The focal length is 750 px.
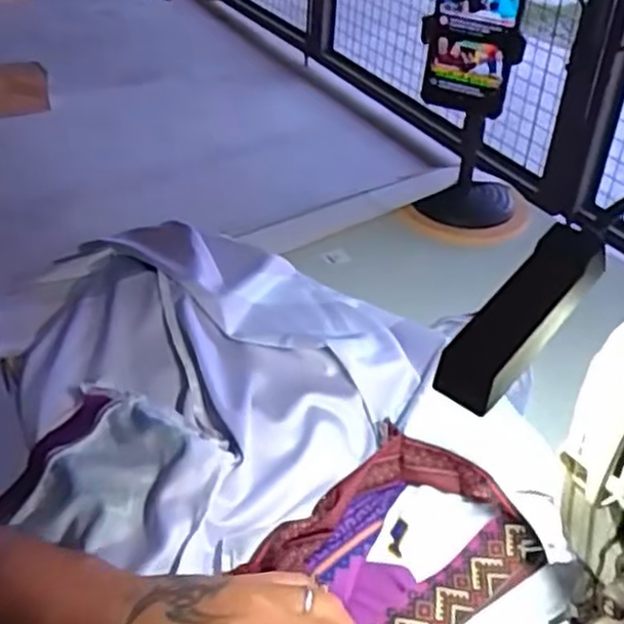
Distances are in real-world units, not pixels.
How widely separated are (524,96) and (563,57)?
16.2 centimetres

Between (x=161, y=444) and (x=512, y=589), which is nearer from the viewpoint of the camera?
(x=512, y=589)

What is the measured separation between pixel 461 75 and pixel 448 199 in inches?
5.65

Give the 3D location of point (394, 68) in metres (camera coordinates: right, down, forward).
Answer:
(0.307, -0.898, 2.610)

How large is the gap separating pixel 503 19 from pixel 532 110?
5.054 ft

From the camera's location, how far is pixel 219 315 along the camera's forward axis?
1.930ft

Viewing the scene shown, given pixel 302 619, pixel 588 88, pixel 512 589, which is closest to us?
pixel 302 619

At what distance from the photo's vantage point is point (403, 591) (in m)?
0.444

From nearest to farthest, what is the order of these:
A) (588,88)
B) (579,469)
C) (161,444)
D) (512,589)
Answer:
(579,469) → (512,589) → (161,444) → (588,88)

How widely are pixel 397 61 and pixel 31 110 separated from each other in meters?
1.267

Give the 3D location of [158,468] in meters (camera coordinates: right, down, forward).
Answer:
(-0.094, 0.094, 0.498)

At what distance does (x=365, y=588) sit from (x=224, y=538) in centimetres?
8.7

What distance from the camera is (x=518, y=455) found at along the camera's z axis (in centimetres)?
53.0

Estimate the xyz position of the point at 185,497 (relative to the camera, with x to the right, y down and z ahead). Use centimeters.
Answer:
(-7.2, 10.6, 47.0)

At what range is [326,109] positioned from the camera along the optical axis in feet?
8.341

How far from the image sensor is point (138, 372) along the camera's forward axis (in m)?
0.559

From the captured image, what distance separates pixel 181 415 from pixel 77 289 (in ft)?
0.613

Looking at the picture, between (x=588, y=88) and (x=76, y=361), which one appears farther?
(x=588, y=88)

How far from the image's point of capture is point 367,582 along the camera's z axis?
449 mm

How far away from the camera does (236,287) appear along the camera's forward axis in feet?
1.972

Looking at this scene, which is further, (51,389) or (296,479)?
(51,389)

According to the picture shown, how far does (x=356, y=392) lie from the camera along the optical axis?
1.749ft

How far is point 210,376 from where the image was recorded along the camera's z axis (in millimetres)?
546
